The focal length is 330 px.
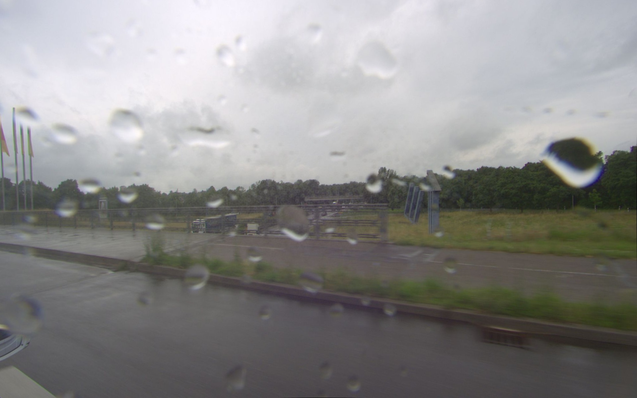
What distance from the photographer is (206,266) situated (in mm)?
6881

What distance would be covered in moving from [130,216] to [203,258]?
38.9 ft

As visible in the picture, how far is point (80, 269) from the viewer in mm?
7640

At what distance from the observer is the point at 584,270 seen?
6.00 meters

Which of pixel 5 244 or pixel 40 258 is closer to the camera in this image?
pixel 40 258

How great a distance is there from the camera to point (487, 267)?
6301mm

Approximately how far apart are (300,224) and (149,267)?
4768mm

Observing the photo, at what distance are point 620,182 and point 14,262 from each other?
87672mm

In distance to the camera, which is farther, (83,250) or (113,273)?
(83,250)

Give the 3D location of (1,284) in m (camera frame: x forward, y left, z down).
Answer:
(6.22, 6.07, 1.45)

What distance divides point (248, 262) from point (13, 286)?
4360mm

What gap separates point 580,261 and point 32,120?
87048 mm

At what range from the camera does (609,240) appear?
9034mm

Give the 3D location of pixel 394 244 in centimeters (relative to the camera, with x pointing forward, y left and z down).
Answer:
(885, -207, 104)

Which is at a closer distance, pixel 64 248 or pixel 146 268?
pixel 146 268

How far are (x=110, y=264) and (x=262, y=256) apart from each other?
4.06m

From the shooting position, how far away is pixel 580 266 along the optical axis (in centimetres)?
622

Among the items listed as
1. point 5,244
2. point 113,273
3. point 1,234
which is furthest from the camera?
point 1,234

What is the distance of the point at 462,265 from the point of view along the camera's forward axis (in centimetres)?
652

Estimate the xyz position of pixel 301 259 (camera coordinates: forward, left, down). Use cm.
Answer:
(744, 39, 119)

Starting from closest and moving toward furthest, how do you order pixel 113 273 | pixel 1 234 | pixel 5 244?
pixel 113 273 < pixel 5 244 < pixel 1 234

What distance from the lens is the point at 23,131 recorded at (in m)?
66.6

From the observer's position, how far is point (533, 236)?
9.93 meters
